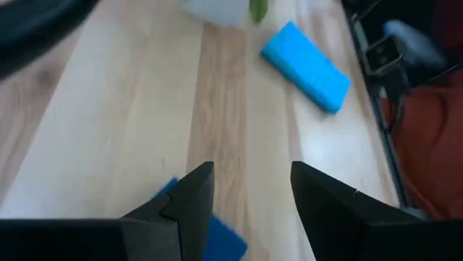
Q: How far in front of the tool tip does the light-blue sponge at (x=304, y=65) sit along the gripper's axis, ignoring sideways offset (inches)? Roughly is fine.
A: Close to 6 in.
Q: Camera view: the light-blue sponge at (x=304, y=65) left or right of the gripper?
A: Hmm, right.
